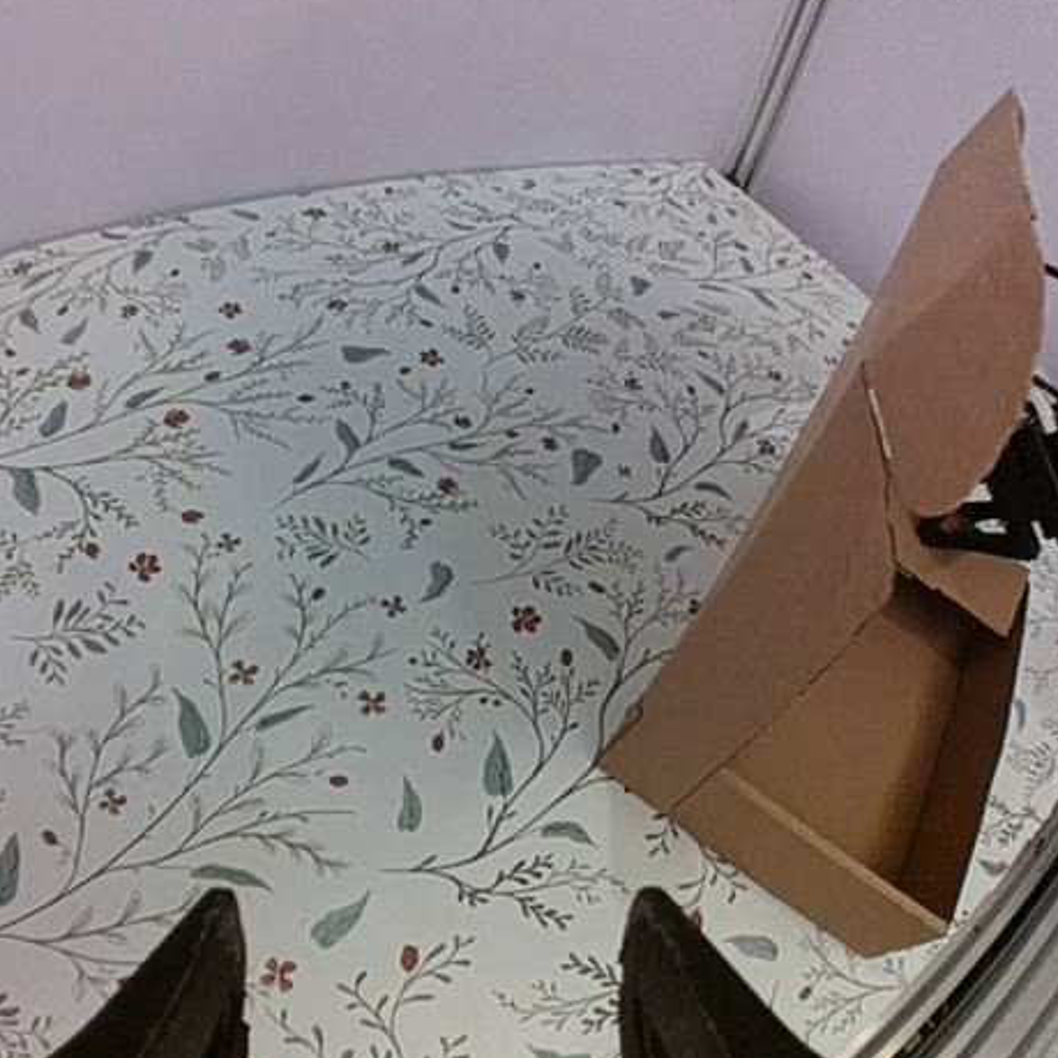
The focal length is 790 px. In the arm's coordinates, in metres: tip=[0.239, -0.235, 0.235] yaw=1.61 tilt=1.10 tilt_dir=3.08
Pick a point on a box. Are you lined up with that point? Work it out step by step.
Box: at (817, 731)
Going straight down, the gripper lands at: (331, 1005)
Error right in the image: about 0.254 m
Error up in the image: about 0.131 m
Image right, in the arm's axes = (cos(yaw), sin(yaw)) = (cos(1.61), sin(1.61)) = (-0.039, 0.999)
Image up, in the arm's axes = (-sin(yaw), cos(yaw)) = (-0.999, -0.039)
Move = error right * image right + error up * image up = 0.254 * (-0.039, 0.999) + 0.131 * (-0.999, -0.039) = (-0.141, 0.249) m
New position = tip + move = (0.239, -0.235) + (-0.141, 0.249) = (0.098, 0.014) m
Length of the move = sqrt((-0.141)^2 + 0.249^2) = 0.286 m
Lined up (within 0.02 m)? 0.286 >= 0.02, so no
